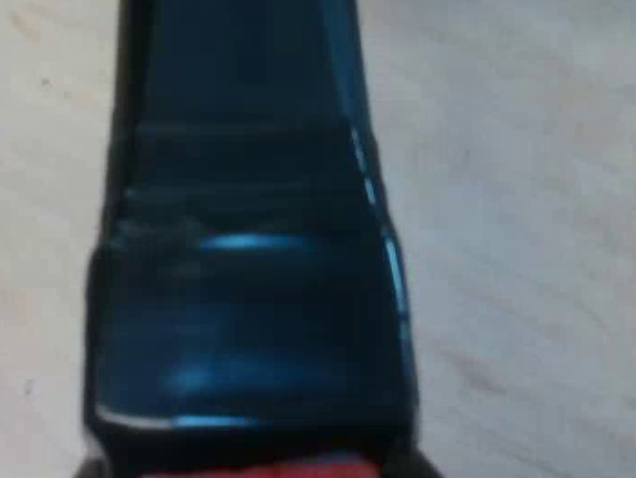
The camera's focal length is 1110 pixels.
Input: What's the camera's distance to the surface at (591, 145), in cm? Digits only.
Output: 23.2
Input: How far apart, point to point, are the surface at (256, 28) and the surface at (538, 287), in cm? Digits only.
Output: 12.9
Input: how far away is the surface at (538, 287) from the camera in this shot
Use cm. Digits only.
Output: 21.9
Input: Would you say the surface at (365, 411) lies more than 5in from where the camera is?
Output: no
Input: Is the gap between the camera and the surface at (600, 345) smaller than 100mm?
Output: no
